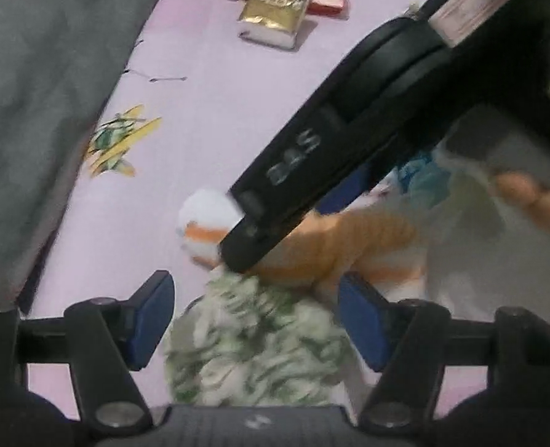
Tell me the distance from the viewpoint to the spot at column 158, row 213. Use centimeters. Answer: Its depth is about 24.9 cm.
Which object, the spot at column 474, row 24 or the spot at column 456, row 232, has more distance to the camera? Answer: The more distant is the spot at column 456, row 232.
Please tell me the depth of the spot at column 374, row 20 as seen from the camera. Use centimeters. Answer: Close to 46.1 cm.
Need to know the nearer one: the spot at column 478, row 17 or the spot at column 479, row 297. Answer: The closer one is the spot at column 478, row 17.
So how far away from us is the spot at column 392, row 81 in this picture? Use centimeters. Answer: Roughly 11.5 cm from the viewpoint.
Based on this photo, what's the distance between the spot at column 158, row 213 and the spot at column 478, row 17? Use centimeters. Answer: Around 19.3 cm.
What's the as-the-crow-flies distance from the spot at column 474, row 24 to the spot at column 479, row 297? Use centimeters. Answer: Estimated: 15.0 cm.
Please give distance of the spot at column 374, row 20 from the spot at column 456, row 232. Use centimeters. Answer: Somewhere around 32.4 cm.
